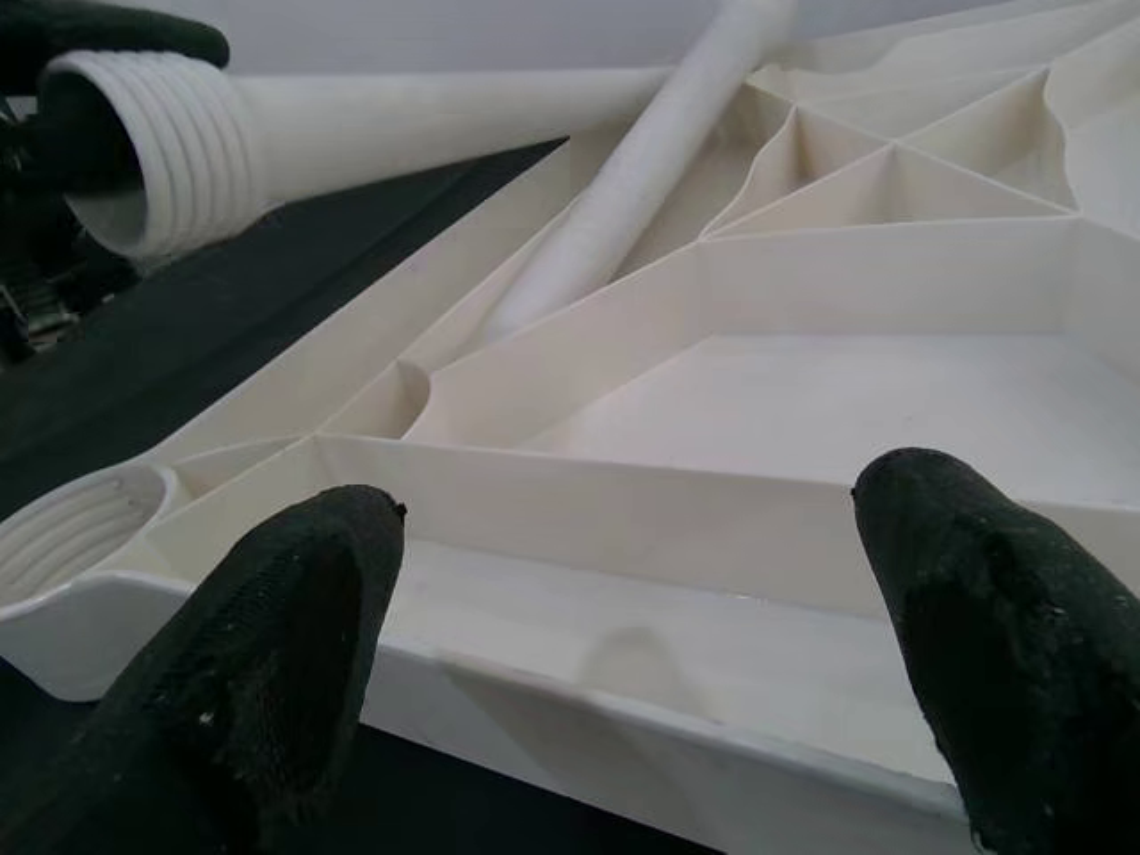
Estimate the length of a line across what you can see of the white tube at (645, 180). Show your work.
Real size ~ 2.6 cm
Edges: (611, 155), (665, 196)
Size in the image = sqrt((665 - 611)**2 + (196 - 155)**2) = 68 px
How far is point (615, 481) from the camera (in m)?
0.155
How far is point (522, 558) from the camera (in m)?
0.184
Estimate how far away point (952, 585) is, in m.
0.074
